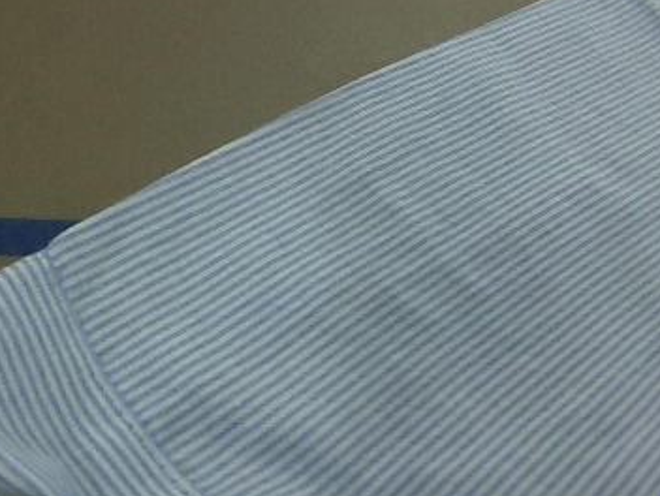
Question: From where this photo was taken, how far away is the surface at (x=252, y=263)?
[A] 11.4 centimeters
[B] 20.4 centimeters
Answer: B

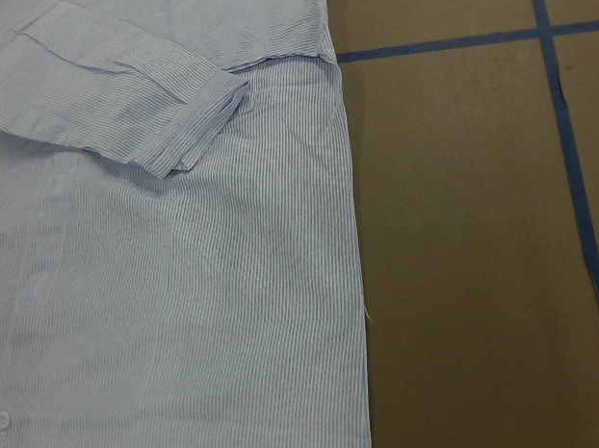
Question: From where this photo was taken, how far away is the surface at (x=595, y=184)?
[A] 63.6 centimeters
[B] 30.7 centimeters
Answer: B

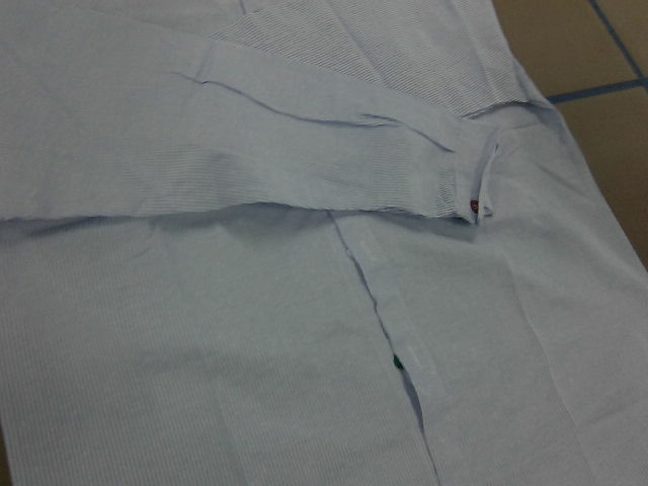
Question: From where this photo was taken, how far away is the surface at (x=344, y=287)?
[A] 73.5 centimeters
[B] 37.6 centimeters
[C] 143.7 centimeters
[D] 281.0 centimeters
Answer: B

